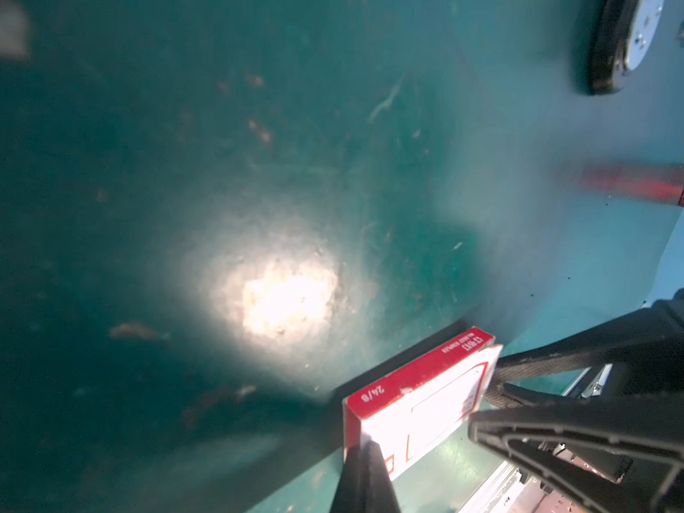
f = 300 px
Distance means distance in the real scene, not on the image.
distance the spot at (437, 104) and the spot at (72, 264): about 80 mm
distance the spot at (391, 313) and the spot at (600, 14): about 126 mm
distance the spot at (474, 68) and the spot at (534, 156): about 51 mm
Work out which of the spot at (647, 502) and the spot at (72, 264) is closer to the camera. the spot at (72, 264)
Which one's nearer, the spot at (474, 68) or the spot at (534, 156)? the spot at (474, 68)
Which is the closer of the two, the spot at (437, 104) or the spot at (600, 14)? the spot at (437, 104)
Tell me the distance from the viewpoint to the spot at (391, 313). about 91 mm
